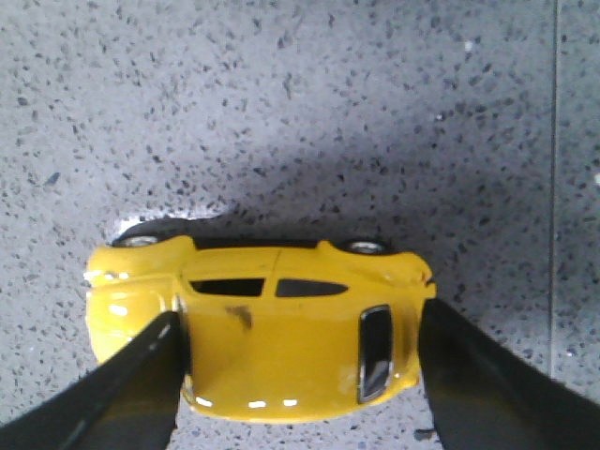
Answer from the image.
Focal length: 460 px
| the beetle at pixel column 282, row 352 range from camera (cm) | 10.9 |
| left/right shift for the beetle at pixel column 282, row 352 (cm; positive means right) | -0.6 |
